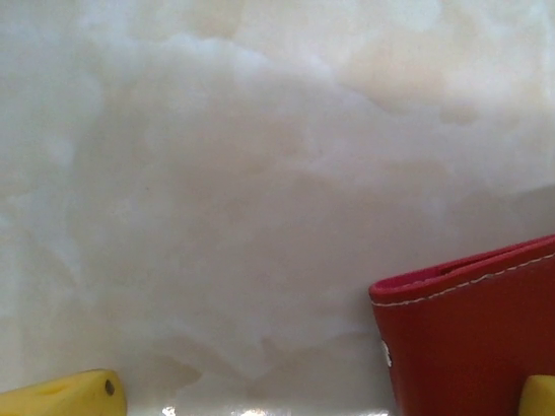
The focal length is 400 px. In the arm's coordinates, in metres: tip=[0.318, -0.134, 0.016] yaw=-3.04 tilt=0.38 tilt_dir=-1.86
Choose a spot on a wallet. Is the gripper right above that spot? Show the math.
Wallet: pixel (507, 335)
Spot straight below the gripper: (318, 382)
Error right in the image ~ 0.042 m
Error up in the image ~ 0.015 m
Image right, in the arm's axes = (cos(yaw), sin(yaw)) = (cos(-3.04), sin(-3.04)) = (-0.995, -0.101)
Image up, in the arm's axes = (-sin(yaw), cos(yaw)) = (0.101, -0.995)
Move = error right * image right + error up * image up = 0.042 * (-0.995, -0.101) + 0.015 * (0.101, -0.995) = (-0.040, -0.019) m
New position = tip + move = (0.318, -0.134) + (-0.040, -0.019) = (0.278, -0.153) m
Distance to move = sqrt((-0.040)**2 + (-0.019)**2) = 0.044 m
Lined up (within 0.02 m)? 0.044 >= 0.02, so no
